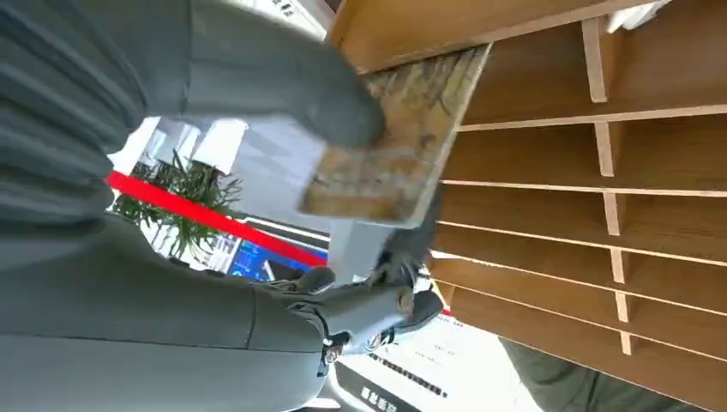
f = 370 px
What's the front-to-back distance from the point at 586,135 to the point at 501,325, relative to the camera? Subtracting the depth of the point at 586,135 from that of the point at 501,325 gives 8.7 cm.
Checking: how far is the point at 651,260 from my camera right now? As far as I can tell, the point at 651,260 is 13.9 cm from the camera.
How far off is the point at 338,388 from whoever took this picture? Looking through the camera, the point at 338,388 is about 609.9 cm away.
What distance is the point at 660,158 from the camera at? As far as I can tell, the point at 660,158 is 10.7 cm from the camera.
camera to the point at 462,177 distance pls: In this image, the depth of the point at 462,177 is roughly 14.7 cm.
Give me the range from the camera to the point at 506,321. The z-distance from the camera to the point at 506,321 is 21.1 cm.
